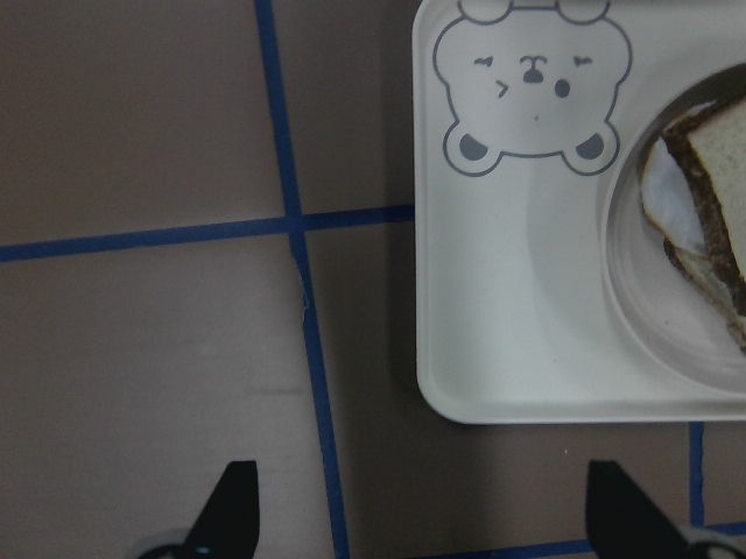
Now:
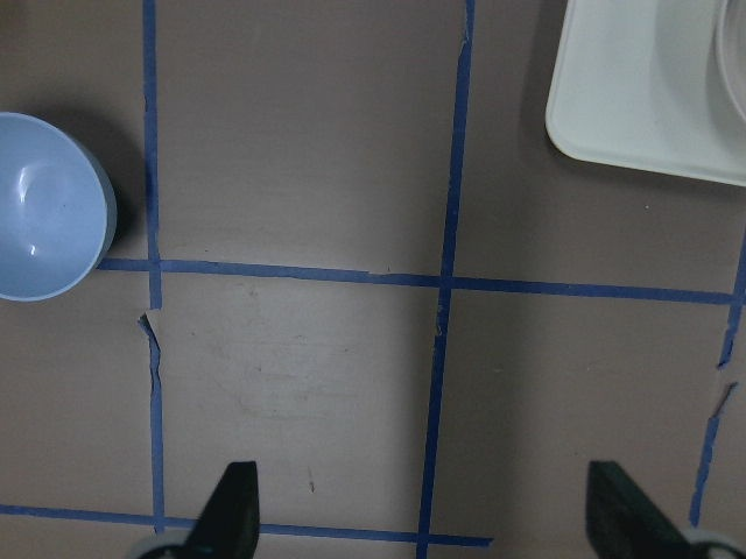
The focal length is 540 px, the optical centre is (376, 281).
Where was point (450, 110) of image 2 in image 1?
[306, 382]
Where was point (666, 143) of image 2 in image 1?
[572, 381]
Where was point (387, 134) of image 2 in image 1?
[237, 420]
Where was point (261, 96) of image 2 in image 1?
[80, 401]
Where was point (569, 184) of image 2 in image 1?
[466, 442]
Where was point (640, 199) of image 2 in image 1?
[555, 446]
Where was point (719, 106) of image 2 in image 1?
[628, 329]
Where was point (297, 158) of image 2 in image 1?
[137, 463]
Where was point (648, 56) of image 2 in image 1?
[530, 287]
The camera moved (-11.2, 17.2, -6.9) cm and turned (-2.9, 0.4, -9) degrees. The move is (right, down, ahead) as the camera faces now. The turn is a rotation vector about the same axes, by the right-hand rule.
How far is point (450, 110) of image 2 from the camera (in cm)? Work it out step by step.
Match in image 1: (306, 382)
Lens distortion: small
With the camera's turn undone = (306, 382) rotated by (2.9, -0.4, 9) degrees = (290, 342)
Disparity in y = 342 - 110 = 232 px
Pixels from centre = 342 - 281 = 61 px
Depth = (focal length * move down - pixels from centre * move ahead) / disparity = (540 * 17.2 - 61 * (-6.9)) / 232 = (9288 - (-420.9)) / 232 = 9708.9 / 232 = 41.8 cm
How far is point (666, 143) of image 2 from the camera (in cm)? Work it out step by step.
Match in image 1: (572, 381)
Lens distortion: small
With the camera's turn undone = (572, 381) rotated by (2.9, -0.4, 9) degrees = (550, 382)
Disparity in y = 382 - 143 = 239 px
Pixels from centre = 382 - 281 = 101 px
Depth = (focal length * move down - pixels from centre * move ahead) / disparity = (540 * 17.2 - 101 * (-6.9)) / 239 = (9288 - (-696.9)) / 239 = 9984.9 / 239 = 41.8 cm
